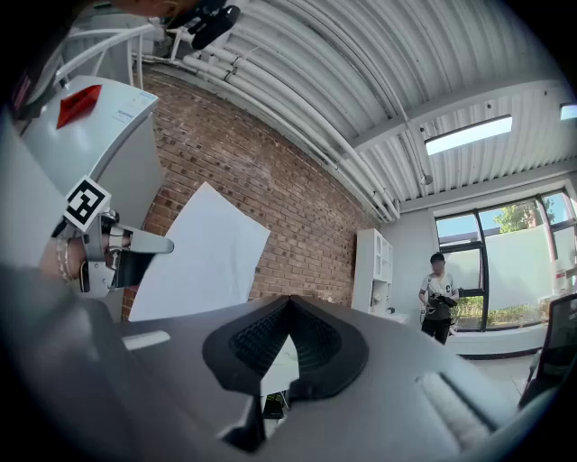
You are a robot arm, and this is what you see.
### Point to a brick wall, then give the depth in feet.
297,207, 4.3 ft

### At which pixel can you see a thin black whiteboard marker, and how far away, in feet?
This photo doesn't show any thin black whiteboard marker.

